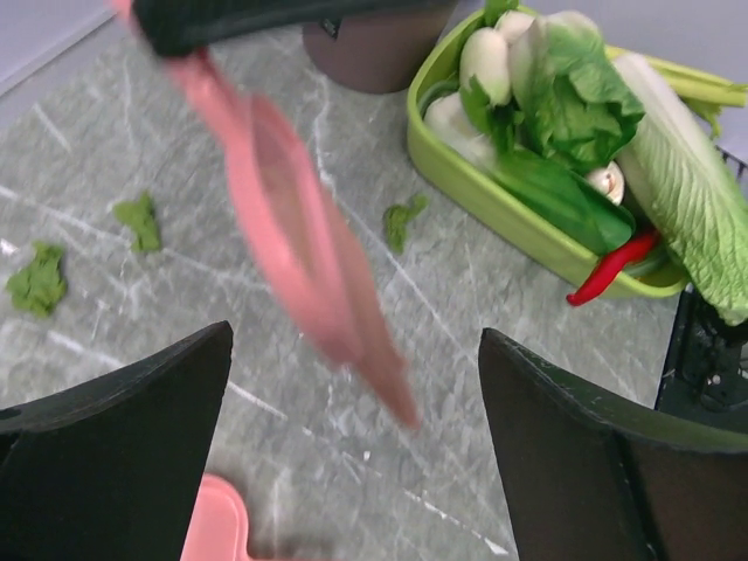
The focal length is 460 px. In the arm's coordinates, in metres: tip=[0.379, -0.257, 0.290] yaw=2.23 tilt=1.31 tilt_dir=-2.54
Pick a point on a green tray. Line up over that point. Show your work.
Green tray: at (451, 175)
Where the gripper would land: (352, 341)
Error right in the image ≈ 0.134 m
Error up in the image ≈ 0.249 m
Image right, in the arm's axes = (cos(yaw), sin(yaw)) = (cos(2.23), sin(2.23)) = (-0.612, 0.790)
Image up, in the arm's axes = (-sin(yaw), cos(yaw)) = (-0.790, -0.612)
Move = error right × image right + error up × image up = 0.134 × (-0.612, 0.790) + 0.249 × (-0.790, -0.612) = (-0.279, -0.047) m
Goal = tip + move = (0.379, -0.257) + (-0.279, -0.047) = (0.100, -0.304) m
Length of the move = √((-0.279)² + (-0.047)²) = 0.283 m
Lined up before the move (within 0.02 m)? 0.283 ≥ 0.02, so no
